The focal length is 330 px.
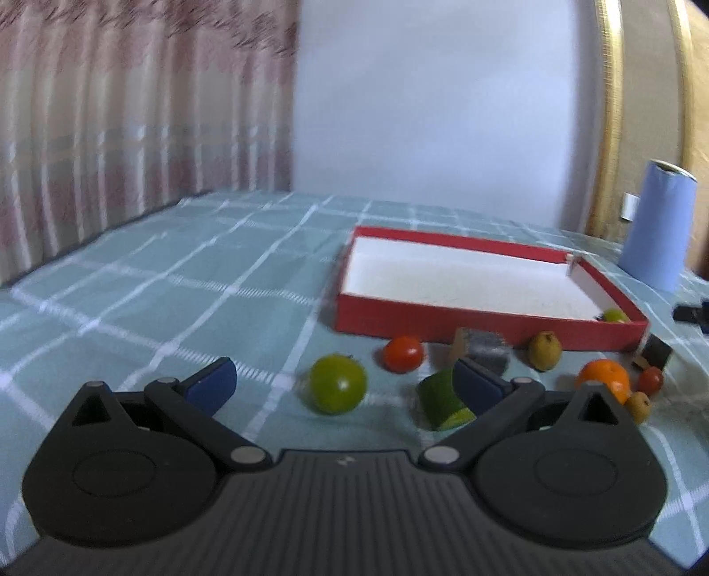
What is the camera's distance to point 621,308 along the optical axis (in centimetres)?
27.4

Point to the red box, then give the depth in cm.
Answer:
[443,317], 23.0 cm

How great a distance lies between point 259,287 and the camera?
308mm

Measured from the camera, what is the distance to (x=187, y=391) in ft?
0.309

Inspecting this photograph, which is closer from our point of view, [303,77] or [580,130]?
[580,130]

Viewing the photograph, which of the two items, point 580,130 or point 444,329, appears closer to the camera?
point 444,329

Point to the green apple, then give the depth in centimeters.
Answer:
(338, 383), 16.9 centimeters

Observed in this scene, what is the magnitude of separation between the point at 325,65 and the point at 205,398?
54.73 inches

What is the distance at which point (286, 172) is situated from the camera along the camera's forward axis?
4.521ft

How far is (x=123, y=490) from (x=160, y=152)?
105.8 cm

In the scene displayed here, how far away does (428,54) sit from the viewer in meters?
0.983

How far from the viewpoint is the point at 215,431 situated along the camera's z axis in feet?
0.220

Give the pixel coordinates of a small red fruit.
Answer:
(650, 380)

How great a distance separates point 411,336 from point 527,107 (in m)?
1.109

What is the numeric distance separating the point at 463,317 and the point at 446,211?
51.1 cm

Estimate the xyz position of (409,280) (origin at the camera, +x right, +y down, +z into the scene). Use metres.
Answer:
(0.067, -0.001, 0.344)

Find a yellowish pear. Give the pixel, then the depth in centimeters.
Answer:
[544, 350], 21.0 centimeters

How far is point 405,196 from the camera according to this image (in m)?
1.232

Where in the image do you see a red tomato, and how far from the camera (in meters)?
(402, 353), 0.209 meters

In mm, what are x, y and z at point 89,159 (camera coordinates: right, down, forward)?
(-691, -326, 644)

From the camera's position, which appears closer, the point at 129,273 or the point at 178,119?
the point at 129,273

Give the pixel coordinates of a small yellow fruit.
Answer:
(638,406)

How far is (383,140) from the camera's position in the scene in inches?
46.47
